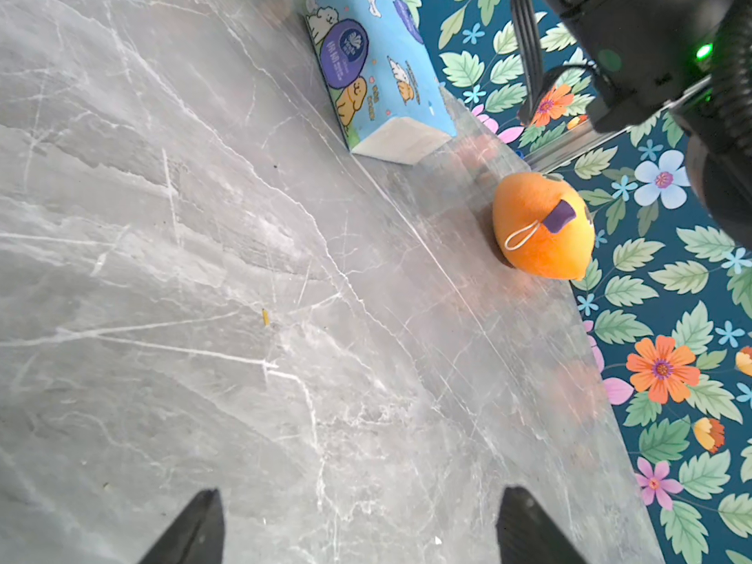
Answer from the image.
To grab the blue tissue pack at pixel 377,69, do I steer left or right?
right

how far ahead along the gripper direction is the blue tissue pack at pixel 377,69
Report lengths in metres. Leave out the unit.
0.306

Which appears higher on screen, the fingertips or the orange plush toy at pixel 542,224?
The orange plush toy at pixel 542,224

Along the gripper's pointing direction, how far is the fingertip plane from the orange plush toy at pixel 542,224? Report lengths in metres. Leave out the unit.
0.361

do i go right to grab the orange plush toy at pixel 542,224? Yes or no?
Yes

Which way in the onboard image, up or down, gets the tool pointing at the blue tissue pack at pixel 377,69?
up

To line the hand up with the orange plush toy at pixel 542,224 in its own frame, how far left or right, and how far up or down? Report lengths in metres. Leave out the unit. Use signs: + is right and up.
0.182, -0.097

